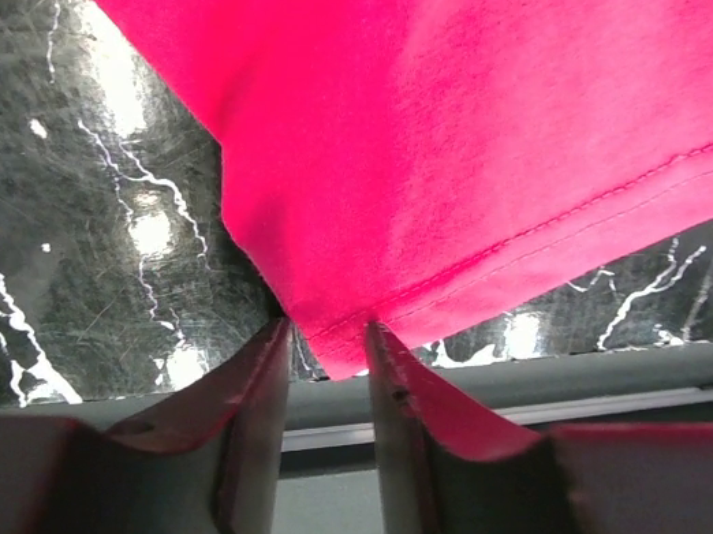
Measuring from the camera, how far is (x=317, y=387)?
16.6 cm

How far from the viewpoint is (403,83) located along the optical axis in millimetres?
118

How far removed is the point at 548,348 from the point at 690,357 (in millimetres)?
60

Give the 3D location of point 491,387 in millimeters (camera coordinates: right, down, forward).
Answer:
(44, 40, 178)

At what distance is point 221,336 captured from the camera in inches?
5.85

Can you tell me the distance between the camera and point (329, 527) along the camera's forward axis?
0.647ft

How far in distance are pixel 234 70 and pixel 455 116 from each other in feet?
0.167

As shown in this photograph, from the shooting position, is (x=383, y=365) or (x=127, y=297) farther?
(x=127, y=297)

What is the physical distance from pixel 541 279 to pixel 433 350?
0.038 meters

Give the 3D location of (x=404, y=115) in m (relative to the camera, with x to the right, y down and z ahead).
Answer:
(0.011, -0.034, 0.122)

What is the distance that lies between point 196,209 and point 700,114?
0.125m

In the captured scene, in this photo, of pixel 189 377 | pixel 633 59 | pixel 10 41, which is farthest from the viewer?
pixel 189 377

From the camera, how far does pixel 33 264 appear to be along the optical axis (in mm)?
128

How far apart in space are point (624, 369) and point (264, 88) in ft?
0.504

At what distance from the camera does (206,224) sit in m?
0.131

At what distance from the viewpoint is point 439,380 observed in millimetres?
104

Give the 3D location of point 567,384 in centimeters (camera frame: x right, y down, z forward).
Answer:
(7.2, 4.0, 18.4)

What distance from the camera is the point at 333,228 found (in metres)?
0.132

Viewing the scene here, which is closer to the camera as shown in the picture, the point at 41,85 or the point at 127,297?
the point at 41,85

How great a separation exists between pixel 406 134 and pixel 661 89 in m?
0.062

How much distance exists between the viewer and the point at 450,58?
11.7cm

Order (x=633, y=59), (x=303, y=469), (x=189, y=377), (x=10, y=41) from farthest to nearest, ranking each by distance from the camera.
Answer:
(x=303, y=469) > (x=189, y=377) > (x=633, y=59) > (x=10, y=41)

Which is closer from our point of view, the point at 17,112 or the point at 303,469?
the point at 17,112
